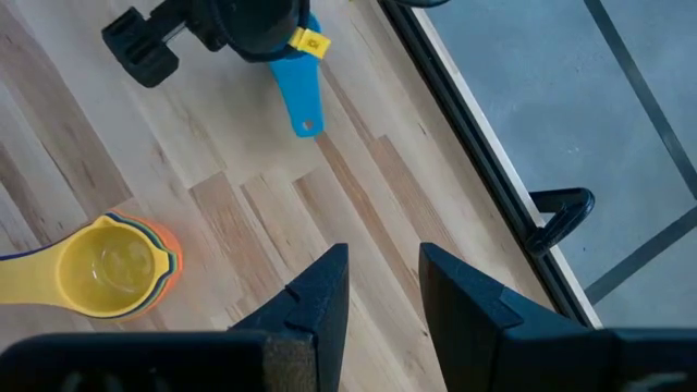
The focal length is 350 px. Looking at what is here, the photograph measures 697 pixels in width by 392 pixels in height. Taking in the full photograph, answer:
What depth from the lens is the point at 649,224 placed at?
1.484 m

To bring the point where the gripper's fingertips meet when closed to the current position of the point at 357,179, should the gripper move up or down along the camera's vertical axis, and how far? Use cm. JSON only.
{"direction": "up", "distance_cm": 3.8}

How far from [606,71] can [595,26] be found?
20.1 cm

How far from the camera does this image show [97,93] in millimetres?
335

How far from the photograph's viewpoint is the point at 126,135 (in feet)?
1.106

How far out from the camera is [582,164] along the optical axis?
1.439 meters

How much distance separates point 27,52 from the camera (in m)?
0.326

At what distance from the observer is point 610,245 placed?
1435 mm

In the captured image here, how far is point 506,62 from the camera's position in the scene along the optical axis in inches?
55.41

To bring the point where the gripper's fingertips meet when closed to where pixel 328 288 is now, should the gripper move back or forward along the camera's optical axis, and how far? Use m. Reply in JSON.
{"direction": "back", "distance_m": 0.036}

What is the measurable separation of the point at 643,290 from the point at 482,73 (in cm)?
112.3

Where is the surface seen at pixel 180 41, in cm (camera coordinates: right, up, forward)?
(-17.6, 15.6, 35.2)

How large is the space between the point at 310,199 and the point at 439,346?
287mm

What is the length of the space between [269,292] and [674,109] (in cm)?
200.2

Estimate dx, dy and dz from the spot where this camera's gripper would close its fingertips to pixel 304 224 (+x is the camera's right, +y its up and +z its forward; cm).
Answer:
(-6.3, -1.0, 25.3)

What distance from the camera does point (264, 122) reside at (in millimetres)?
362

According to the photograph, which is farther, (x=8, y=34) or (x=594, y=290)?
(x=594, y=290)

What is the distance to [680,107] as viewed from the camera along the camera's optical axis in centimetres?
157.0

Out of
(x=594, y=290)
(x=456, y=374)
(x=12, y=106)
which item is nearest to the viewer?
(x=456, y=374)

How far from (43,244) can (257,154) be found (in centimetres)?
20.9

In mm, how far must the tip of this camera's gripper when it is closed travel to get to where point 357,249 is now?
265

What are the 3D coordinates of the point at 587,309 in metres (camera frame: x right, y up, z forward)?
(0.266, -0.129, 0.399)

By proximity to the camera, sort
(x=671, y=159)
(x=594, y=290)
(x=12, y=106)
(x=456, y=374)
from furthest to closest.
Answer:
(x=671, y=159)
(x=594, y=290)
(x=12, y=106)
(x=456, y=374)

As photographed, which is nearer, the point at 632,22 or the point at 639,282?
the point at 639,282

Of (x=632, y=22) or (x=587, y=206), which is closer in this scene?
(x=587, y=206)

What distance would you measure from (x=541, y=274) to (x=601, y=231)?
1306mm

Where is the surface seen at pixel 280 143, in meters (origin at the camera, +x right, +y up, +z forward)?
(-0.077, 0.056, 0.364)
